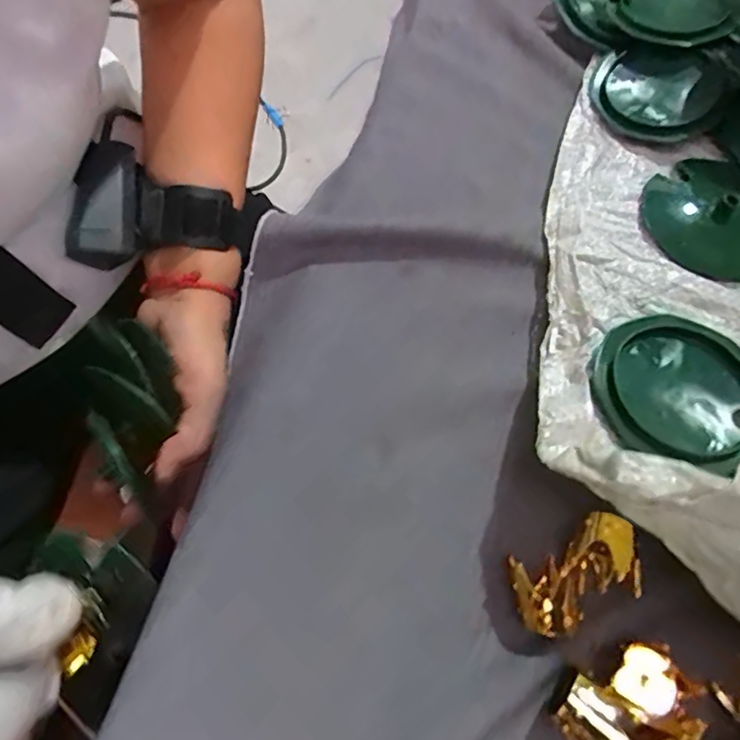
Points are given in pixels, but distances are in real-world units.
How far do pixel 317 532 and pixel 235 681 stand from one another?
2.44 inches

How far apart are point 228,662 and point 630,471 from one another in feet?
0.548

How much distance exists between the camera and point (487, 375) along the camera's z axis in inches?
10.50

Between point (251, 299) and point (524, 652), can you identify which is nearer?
point (524, 652)

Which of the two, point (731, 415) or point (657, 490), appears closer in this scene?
point (657, 490)

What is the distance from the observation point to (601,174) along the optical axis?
30.3 centimetres

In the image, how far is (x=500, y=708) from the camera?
0.215 meters

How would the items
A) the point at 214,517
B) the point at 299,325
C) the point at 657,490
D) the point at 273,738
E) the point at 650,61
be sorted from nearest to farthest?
the point at 657,490, the point at 273,738, the point at 214,517, the point at 299,325, the point at 650,61

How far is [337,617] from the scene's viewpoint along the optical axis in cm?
22.6

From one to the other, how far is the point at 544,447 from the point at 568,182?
0.161m

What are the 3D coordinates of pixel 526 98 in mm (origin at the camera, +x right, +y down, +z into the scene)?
(99, -172, 323)

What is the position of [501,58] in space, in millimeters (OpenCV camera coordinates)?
(86, -206, 333)

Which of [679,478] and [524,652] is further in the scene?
[524,652]

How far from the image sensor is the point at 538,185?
0.296 metres

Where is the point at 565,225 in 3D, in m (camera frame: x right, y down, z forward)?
(0.106, -0.079, 0.284)

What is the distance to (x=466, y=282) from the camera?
0.914 feet

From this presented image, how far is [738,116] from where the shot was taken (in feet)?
0.959

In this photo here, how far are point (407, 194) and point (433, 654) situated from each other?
0.739ft

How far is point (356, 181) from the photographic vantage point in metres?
0.299

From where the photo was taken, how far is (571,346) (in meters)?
0.256

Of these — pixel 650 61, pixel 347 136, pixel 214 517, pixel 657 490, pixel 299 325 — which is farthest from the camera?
pixel 347 136

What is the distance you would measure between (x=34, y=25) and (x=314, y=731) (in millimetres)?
293

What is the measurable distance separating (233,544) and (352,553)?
0.170ft
